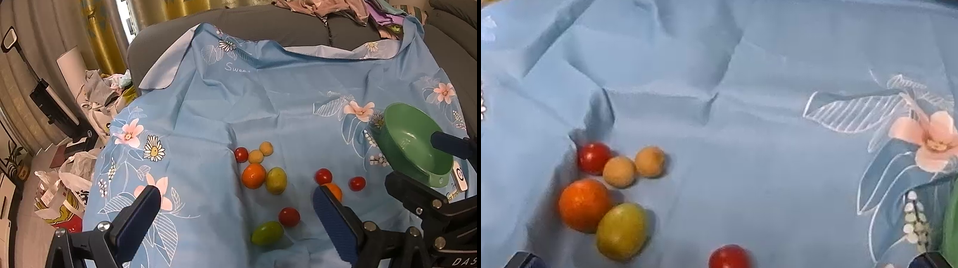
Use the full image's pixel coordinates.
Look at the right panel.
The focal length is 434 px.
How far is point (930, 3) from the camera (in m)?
0.56
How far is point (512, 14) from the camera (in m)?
0.56
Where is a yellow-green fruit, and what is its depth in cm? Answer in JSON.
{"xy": [623, 229], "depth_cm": 29.3}
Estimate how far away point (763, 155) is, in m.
0.37
